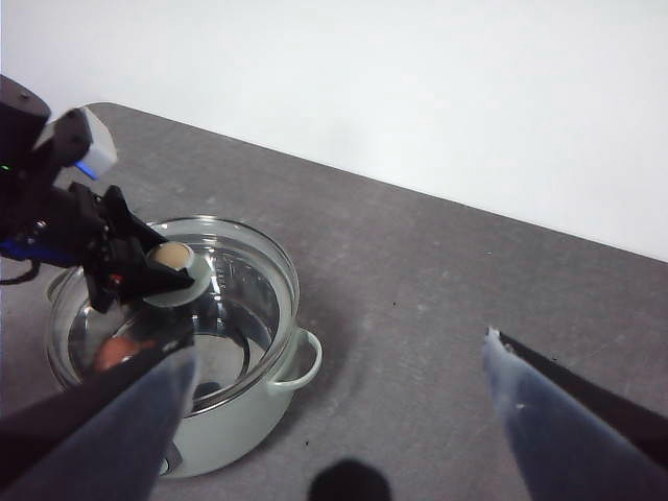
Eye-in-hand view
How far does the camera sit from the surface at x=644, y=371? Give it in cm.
62.6
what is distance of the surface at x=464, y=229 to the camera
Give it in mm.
814
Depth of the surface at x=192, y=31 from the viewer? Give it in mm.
863
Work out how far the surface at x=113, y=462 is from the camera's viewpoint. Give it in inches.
3.5
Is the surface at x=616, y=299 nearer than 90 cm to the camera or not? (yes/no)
Yes
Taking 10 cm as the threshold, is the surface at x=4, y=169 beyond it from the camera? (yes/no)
Yes
